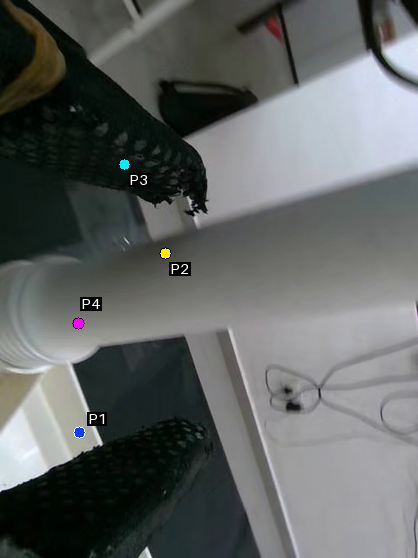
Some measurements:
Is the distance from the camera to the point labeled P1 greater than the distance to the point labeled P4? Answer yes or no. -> Yes
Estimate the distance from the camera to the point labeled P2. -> Around 10.9 centimetres
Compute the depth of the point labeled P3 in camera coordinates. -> Around 7.3 centimetres
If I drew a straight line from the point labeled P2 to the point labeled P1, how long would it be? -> Around 15.0 centimetres
